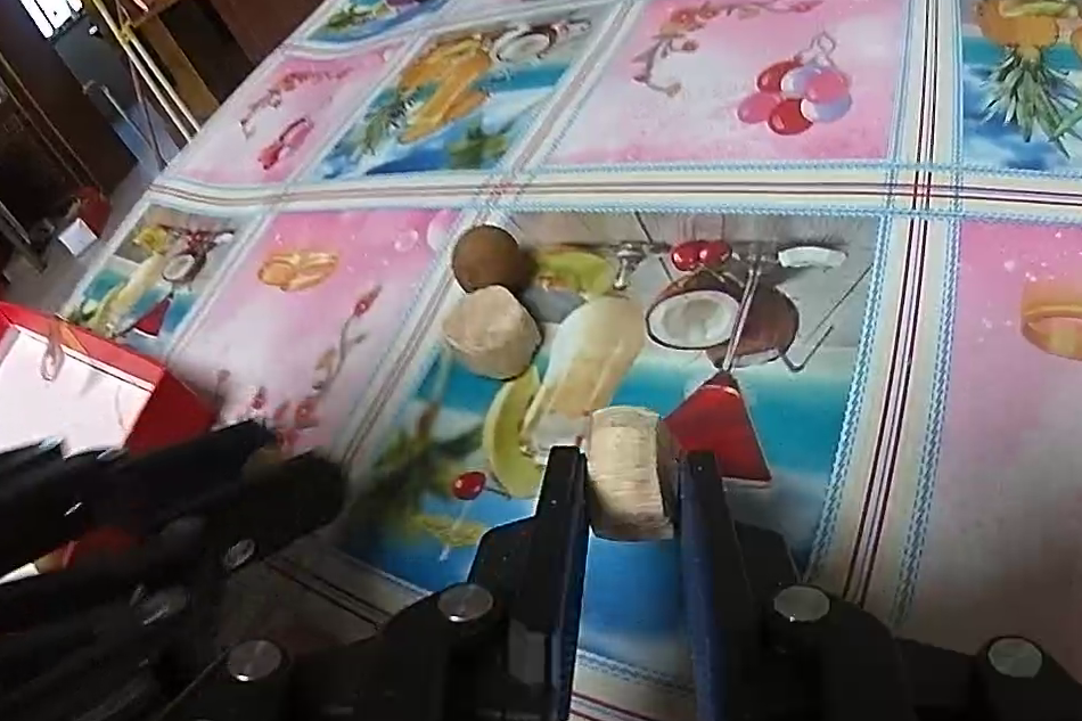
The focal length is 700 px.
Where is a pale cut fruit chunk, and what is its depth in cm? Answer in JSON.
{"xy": [630, 475], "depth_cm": 11.1}
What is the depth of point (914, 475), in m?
0.136
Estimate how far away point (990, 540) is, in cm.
12.0
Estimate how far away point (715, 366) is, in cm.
17.1
